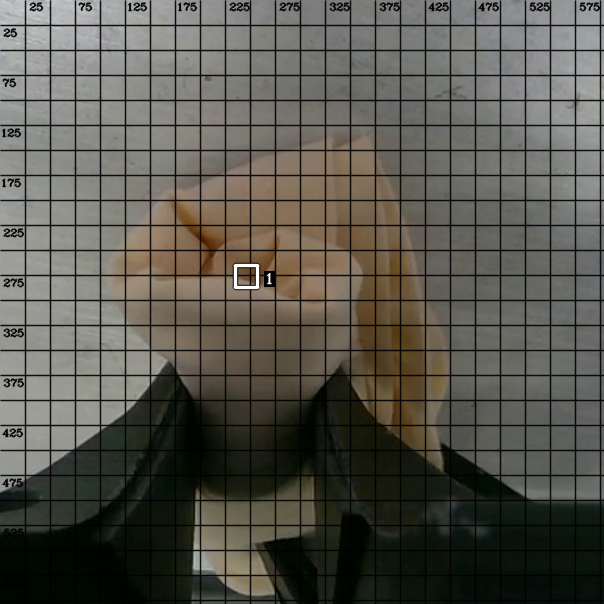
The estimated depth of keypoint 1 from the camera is 12.6 centimeters.
